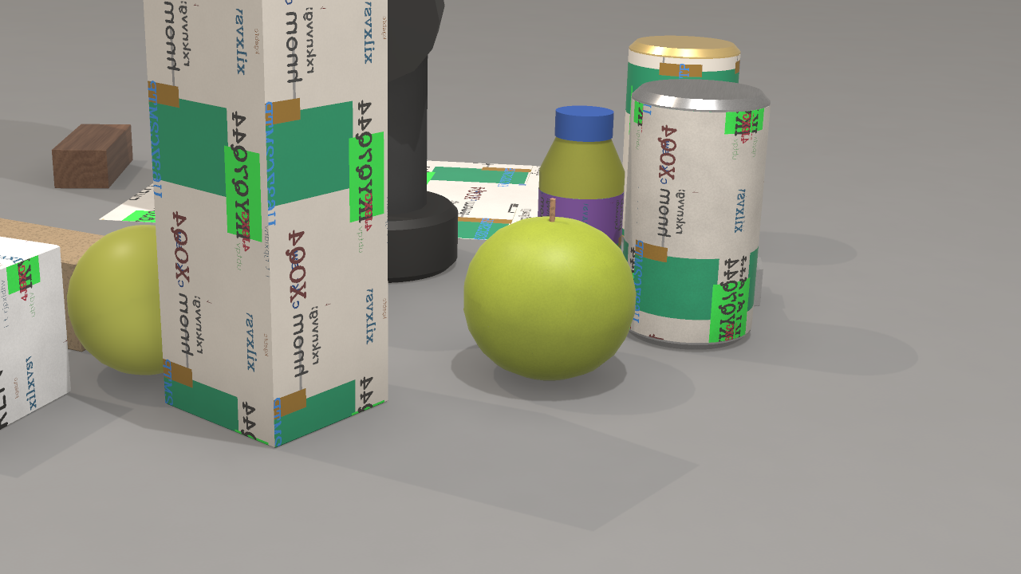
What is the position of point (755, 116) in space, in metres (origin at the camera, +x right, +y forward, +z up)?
(0.113, 0.635, 0.079)

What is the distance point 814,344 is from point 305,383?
265 millimetres

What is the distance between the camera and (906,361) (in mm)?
657

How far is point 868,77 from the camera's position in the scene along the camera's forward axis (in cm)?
149.3

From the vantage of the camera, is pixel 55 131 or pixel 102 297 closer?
pixel 102 297

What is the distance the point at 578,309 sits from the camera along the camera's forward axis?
584mm

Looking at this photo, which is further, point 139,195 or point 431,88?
point 431,88

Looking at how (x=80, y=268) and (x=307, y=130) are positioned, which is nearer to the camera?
(x=307, y=130)

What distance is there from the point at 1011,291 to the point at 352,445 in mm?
412

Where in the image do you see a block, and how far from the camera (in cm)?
(92, 156), 92.9 cm

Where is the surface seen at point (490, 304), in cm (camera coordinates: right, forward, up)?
(-0.8, 59.2, -0.7)

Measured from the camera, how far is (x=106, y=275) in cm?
58.0

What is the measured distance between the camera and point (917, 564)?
1.538 ft

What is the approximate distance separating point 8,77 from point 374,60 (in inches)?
36.47

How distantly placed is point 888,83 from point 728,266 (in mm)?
887

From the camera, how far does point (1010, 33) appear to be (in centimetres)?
191.1

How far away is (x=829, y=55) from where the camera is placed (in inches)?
65.00

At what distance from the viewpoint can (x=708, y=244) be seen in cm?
64.4
